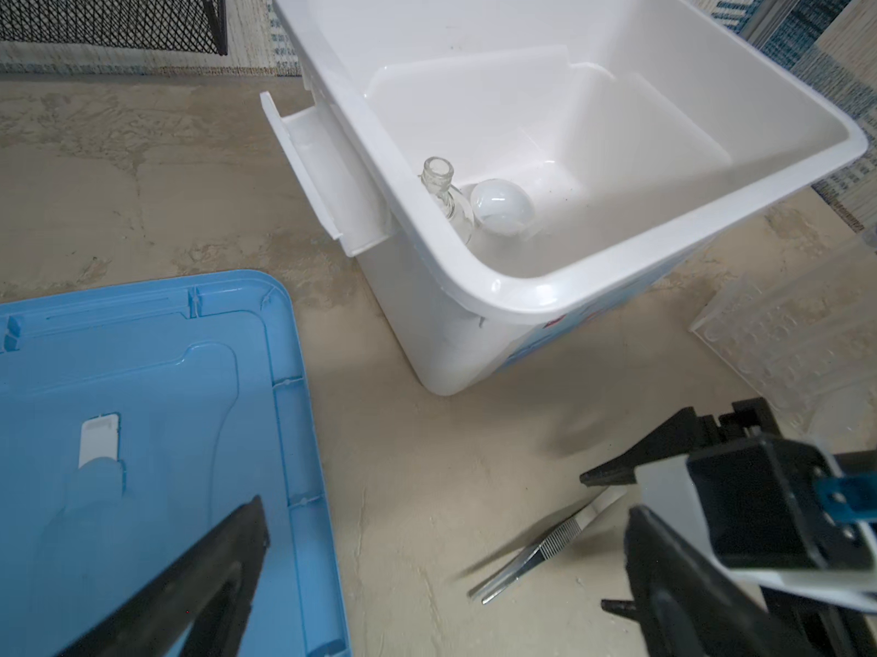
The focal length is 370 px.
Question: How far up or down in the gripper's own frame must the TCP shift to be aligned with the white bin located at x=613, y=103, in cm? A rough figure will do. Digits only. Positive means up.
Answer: 10

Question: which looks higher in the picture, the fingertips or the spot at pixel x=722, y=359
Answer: The spot at pixel x=722, y=359

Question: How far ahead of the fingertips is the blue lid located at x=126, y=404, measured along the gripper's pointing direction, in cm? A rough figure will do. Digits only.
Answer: 13

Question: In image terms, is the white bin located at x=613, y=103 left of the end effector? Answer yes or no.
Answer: No

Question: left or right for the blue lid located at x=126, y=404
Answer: left

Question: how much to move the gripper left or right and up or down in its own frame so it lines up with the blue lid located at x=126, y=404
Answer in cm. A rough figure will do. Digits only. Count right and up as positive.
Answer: -20, -7

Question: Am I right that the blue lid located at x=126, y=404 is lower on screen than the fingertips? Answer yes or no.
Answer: No

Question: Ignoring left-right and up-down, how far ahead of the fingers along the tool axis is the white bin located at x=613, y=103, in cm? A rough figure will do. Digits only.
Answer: 36

